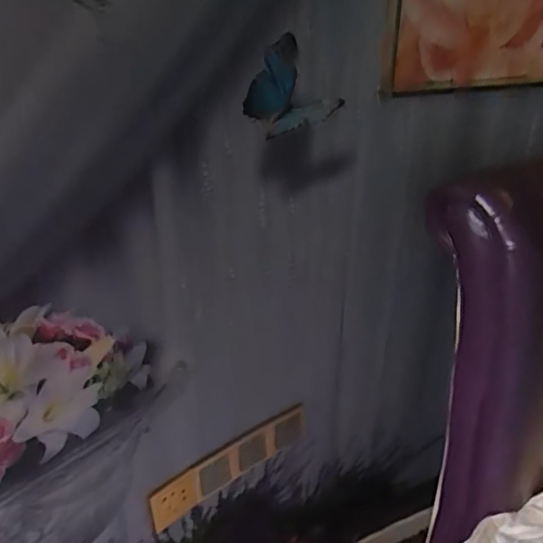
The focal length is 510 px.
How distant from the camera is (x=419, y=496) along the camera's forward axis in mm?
1397

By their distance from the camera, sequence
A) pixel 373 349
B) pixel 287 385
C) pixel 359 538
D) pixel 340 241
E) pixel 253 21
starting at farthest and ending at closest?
pixel 359 538
pixel 373 349
pixel 287 385
pixel 340 241
pixel 253 21

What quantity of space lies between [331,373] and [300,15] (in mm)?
677

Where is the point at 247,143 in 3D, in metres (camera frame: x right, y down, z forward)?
(-0.034, -0.179, 0.715)

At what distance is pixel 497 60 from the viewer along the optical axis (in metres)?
0.925

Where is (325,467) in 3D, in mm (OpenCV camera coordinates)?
(123, 450, 1173)

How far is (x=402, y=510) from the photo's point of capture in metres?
1.406

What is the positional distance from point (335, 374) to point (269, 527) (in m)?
0.385

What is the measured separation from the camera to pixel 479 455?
3.188 feet

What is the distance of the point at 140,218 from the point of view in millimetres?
611

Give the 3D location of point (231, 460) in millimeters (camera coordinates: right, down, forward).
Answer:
(-73, 344, 931)

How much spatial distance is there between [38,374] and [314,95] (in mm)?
554

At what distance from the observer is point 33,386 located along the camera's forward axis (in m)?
0.615

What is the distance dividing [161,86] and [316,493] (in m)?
0.968

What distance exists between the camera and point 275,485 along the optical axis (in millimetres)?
1087

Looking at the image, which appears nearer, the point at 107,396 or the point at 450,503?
the point at 107,396

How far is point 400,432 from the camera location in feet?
4.178

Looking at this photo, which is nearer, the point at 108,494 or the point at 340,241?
the point at 108,494

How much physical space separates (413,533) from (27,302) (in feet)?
4.264

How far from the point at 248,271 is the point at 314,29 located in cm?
36.1

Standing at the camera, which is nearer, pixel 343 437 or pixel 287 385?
pixel 287 385

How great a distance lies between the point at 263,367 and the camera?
92.6 cm

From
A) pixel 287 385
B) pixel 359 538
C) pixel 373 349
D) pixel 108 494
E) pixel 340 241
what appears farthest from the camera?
pixel 359 538
